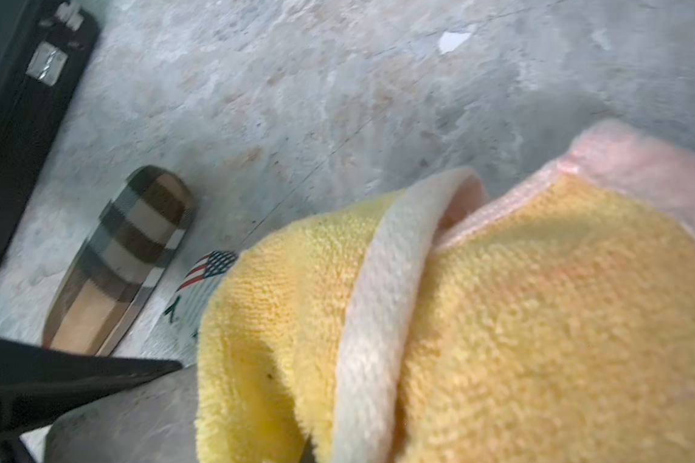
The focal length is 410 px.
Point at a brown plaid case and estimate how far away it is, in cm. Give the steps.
Position in the image: (123, 258)
Edge pixels: (83, 245), (154, 287)
Span in pixels = √((154 - 83)² + (287 - 245)²) = 82 px
Actual span ≈ 5.8 cm
Depth = focal length · actual span / span in pixels = 410 · 5.8 / 82 = 29.0 cm
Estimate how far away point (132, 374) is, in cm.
14.7
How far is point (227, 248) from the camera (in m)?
0.304
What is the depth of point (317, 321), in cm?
9.0
